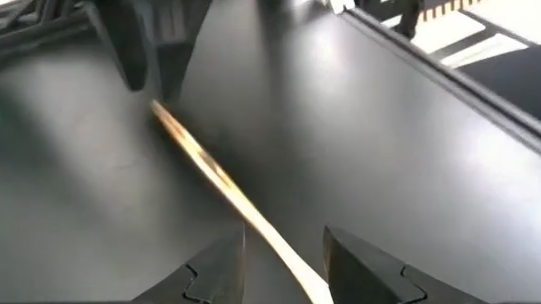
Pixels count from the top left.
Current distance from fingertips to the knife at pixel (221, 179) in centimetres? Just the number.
7.5
